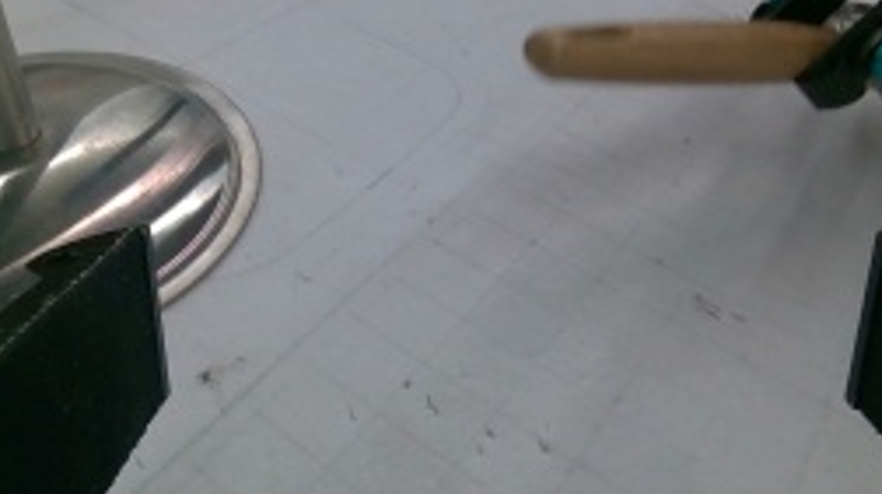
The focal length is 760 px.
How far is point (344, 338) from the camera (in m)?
0.211
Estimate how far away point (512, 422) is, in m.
0.196
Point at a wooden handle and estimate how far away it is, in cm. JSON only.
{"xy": [680, 54], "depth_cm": 22.7}
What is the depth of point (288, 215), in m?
0.244
